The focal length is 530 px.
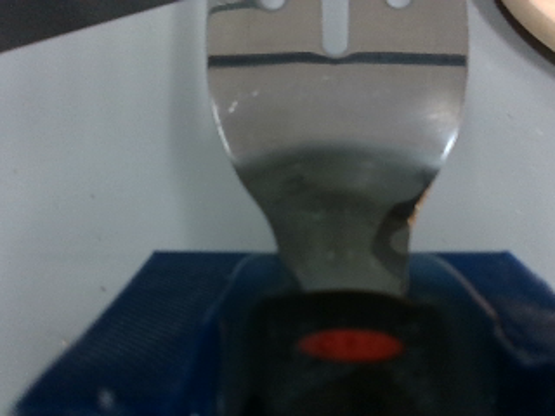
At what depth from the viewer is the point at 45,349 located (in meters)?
0.13

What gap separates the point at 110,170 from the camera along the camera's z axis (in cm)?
14.7

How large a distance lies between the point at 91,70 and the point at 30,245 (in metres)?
0.06

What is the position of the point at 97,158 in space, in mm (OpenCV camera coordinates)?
(-53, -14, 149)

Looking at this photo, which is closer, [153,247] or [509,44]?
[153,247]

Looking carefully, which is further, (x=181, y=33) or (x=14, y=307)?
(x=181, y=33)

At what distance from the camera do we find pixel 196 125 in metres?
0.15

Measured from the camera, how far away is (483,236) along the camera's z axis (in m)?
0.14

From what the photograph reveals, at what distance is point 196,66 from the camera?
0.16 metres

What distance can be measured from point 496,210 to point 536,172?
1.6 cm

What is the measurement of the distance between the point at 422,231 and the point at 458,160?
24 mm

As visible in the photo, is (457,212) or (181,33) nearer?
(457,212)

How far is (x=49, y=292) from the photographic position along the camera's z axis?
0.444 ft

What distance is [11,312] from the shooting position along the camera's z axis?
0.439ft

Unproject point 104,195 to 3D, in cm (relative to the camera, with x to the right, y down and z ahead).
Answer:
(-4.9, -0.3, 14.5)

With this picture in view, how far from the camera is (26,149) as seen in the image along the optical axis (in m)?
0.15

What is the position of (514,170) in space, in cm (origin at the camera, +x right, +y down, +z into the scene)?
(6.1, -1.0, 14.3)

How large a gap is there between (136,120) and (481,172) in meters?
0.10

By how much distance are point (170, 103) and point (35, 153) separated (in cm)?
4.0

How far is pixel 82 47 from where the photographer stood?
6.48 inches

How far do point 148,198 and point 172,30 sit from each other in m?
0.06
